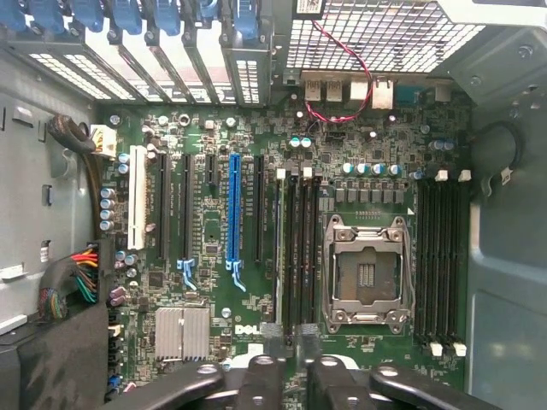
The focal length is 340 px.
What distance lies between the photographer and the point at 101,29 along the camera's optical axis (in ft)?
0.587

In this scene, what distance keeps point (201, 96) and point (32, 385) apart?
0.728 ft

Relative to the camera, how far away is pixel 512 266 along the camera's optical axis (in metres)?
0.249

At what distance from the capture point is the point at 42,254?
0.228 metres

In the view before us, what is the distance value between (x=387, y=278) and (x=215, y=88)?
213 millimetres

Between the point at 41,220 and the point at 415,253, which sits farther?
the point at 415,253

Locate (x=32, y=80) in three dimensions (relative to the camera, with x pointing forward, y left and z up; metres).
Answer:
(0.212, 0.154, 0.082)

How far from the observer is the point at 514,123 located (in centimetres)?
24.6

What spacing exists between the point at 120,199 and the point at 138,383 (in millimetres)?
162

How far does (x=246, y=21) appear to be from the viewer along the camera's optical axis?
6.83 inches

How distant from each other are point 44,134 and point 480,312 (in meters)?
0.363

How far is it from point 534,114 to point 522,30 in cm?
7.8

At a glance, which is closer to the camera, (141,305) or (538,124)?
(538,124)

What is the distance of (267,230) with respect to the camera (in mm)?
294

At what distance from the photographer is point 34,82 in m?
0.215

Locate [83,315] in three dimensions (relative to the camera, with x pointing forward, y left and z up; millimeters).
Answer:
(233, 132, -75)

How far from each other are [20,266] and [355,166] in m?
0.256

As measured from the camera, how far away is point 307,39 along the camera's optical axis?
0.212 m

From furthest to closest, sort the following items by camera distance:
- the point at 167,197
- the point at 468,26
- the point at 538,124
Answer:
the point at 167,197 > the point at 538,124 > the point at 468,26

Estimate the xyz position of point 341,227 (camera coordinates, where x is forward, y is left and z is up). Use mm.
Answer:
(293, -60, -16)

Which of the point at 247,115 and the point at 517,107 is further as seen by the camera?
the point at 247,115

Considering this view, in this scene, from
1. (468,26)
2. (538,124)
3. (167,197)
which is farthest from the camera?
(167,197)

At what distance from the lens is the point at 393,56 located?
233mm
